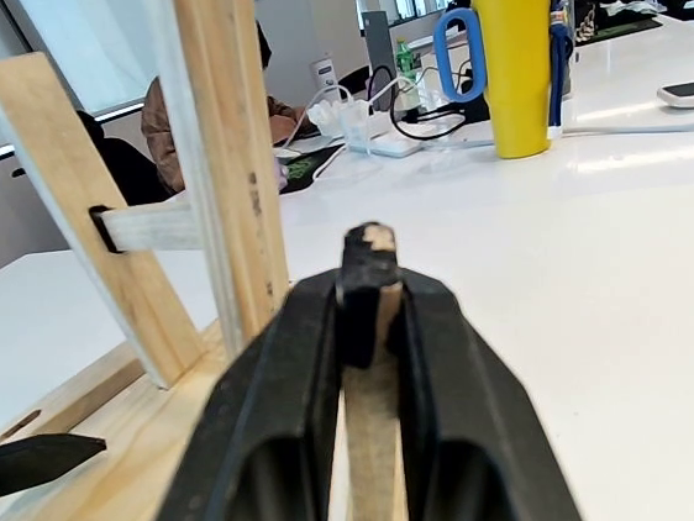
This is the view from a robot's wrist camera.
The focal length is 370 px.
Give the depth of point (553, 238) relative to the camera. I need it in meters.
about 0.307 m
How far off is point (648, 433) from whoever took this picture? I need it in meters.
about 0.160 m
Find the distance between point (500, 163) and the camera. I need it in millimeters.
about 482 mm
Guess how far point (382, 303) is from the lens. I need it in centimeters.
about 7.3 cm
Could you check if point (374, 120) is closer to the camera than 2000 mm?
yes
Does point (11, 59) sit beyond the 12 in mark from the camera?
no
